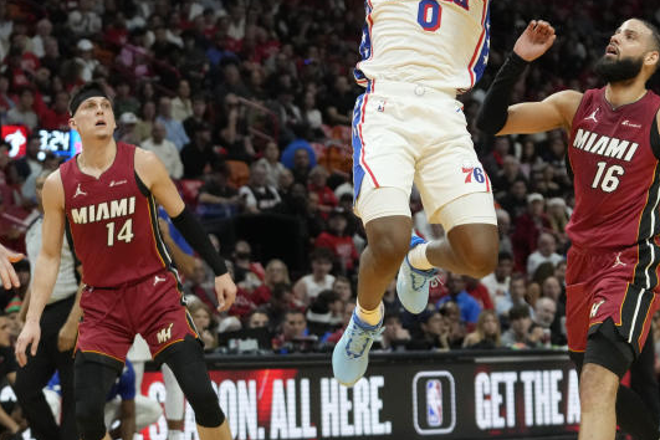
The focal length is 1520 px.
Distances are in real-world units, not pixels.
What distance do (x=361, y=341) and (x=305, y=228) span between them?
943cm

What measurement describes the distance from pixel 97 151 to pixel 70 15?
11.4 m

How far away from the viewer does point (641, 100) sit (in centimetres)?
697

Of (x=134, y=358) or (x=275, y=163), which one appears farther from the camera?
(x=275, y=163)

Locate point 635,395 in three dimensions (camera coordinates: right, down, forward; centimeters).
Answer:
(143, 82, 718)

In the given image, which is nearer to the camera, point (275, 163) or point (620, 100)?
point (620, 100)

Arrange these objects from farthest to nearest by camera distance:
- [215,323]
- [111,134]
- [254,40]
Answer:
1. [254,40]
2. [215,323]
3. [111,134]

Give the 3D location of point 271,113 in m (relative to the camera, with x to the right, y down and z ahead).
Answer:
(-0.73, -1.33, 19.02)

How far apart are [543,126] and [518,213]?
1194 cm

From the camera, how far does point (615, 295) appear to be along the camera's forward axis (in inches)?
263

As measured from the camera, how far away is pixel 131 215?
26.0 ft

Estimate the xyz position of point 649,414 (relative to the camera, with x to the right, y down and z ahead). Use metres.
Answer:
(1.50, 0.91, 7.22)

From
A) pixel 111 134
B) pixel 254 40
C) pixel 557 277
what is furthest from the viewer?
pixel 254 40

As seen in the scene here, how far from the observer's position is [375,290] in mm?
7090

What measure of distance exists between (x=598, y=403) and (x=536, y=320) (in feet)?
33.4

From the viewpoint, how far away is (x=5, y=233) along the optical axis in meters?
14.2

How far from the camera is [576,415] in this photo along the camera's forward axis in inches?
627

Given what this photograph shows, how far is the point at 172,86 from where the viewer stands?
62.2 ft

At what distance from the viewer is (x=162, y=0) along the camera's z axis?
20.2 meters

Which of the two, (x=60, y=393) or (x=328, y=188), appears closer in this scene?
(x=60, y=393)

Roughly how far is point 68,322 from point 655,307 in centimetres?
449

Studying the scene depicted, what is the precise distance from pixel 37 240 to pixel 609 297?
5.47m

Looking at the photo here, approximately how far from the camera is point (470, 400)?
48.7 ft
